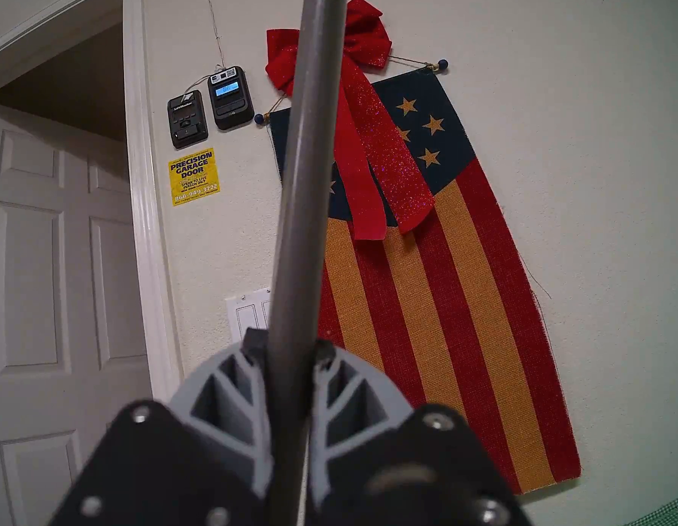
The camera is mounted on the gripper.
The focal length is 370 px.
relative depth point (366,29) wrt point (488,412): 4.9 centimeters
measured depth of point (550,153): 17.8 centimeters
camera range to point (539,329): 15.7 centimeters
